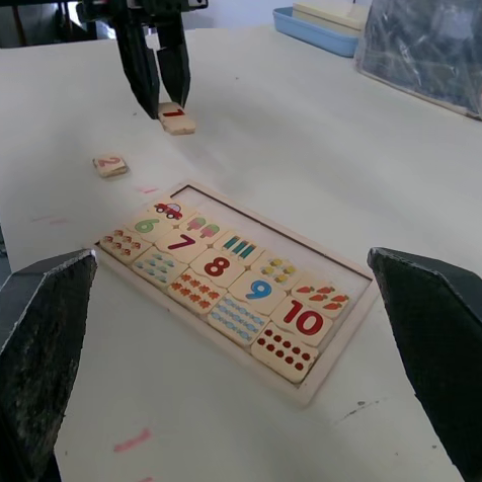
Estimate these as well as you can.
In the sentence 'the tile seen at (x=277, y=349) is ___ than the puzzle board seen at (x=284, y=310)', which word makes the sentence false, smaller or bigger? bigger
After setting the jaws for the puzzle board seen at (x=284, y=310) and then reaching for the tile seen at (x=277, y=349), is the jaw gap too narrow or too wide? too wide
